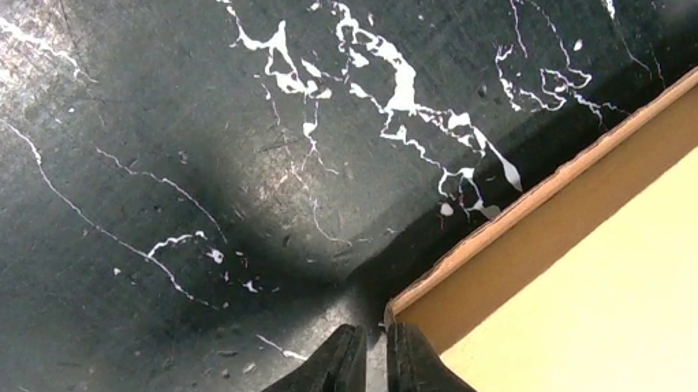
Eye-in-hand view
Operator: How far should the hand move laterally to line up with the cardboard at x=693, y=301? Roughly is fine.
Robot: Right by 4 in.
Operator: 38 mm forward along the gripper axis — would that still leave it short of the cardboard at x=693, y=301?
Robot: No.
